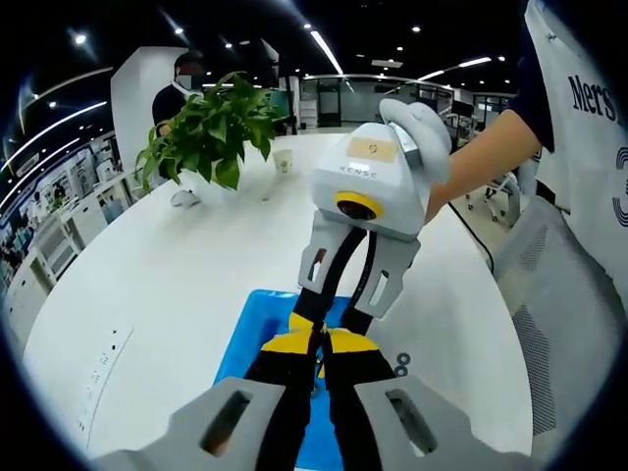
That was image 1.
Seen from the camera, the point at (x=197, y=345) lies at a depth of 20.4 centimetres.
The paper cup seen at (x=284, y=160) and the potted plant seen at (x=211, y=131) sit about 32.8 centimetres from each other.
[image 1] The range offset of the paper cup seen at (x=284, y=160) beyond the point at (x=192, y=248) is 26.5 centimetres.
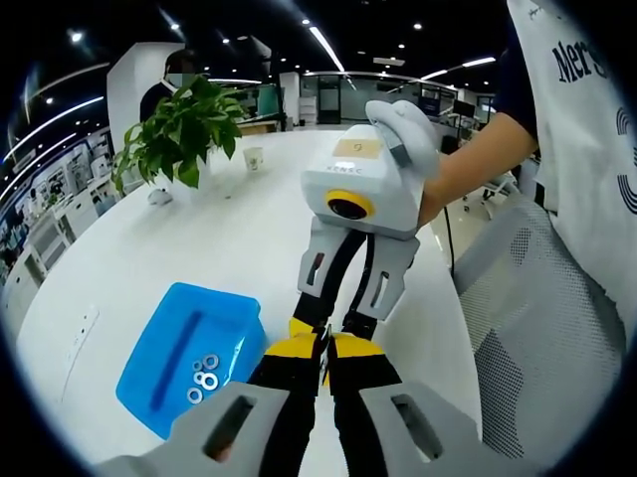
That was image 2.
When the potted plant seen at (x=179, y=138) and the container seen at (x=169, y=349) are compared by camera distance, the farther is the potted plant.
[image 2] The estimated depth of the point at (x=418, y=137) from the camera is 9.4 centimetres.
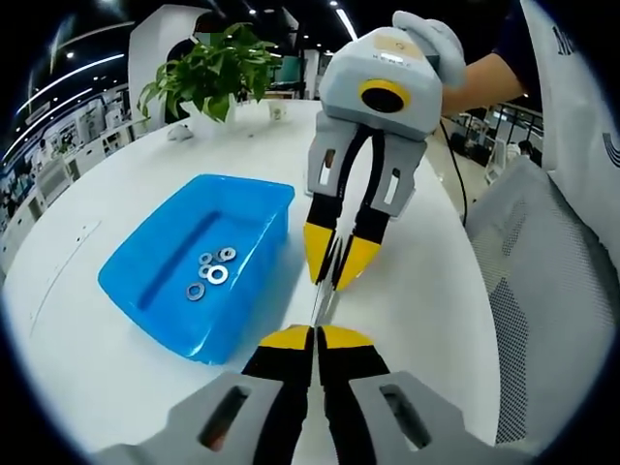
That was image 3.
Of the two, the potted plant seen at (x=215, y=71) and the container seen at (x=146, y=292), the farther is the potted plant.
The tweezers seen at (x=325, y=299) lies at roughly 16.1 centimetres from the camera.
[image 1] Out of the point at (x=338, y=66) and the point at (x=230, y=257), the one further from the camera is the point at (x=338, y=66).
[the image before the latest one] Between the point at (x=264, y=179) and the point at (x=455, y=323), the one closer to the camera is the point at (x=455, y=323).
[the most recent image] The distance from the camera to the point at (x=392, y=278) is 18.4 centimetres.
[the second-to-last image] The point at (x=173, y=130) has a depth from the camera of 31.2 centimetres.
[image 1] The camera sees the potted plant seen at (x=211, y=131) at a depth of 32.7 centimetres.
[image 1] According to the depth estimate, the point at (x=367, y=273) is 14.8 centimetres from the camera.
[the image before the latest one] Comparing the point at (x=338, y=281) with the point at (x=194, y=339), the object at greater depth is the point at (x=194, y=339).
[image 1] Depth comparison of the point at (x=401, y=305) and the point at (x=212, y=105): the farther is the point at (x=212, y=105).
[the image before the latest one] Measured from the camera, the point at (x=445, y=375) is 16.0 centimetres away.
